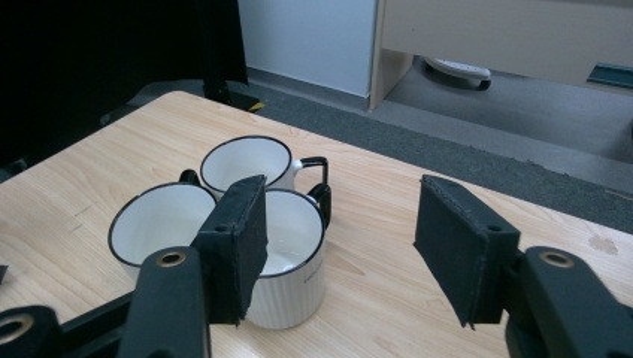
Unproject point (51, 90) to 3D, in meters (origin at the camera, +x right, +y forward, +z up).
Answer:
(-0.964, 1.174, 0.324)

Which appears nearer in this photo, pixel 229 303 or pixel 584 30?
pixel 229 303

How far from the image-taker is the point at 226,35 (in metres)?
1.503

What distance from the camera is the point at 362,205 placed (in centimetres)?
39.7

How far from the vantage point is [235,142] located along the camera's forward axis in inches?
13.44

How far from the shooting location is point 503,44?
1.189 meters

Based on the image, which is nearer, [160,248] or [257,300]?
[257,300]

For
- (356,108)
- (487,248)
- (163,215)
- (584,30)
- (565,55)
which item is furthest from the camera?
(356,108)

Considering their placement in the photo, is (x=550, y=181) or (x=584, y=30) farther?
(x=550, y=181)

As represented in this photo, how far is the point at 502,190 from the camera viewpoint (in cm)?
123.6

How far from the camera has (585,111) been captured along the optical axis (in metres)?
1.611

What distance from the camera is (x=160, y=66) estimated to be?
4.917ft

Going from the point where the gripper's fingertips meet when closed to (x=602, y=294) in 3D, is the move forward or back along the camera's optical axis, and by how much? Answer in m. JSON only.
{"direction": "back", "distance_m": 0.057}

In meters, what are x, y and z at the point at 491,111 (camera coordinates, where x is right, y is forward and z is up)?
(0.890, 1.627, 0.342)

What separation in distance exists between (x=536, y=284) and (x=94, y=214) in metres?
0.462

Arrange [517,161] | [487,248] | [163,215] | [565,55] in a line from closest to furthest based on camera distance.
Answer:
[487,248] → [163,215] → [565,55] → [517,161]

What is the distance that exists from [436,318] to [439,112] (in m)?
1.513

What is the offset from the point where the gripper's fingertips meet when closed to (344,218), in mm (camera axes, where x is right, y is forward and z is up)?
(25, 270, -40)

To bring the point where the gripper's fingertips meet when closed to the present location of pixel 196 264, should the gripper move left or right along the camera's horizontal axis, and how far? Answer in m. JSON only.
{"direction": "left", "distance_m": 0.032}

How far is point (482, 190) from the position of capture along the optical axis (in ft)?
1.338

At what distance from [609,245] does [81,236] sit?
587 mm

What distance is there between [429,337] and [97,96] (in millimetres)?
1509

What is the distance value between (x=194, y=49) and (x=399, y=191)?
1489mm

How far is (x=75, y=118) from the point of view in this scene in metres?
1.278

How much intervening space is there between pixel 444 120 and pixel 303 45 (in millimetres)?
793

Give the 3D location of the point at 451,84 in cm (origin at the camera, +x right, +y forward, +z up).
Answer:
(77.5, 184.0, 53.9)

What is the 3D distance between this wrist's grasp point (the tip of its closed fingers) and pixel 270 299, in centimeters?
16.6
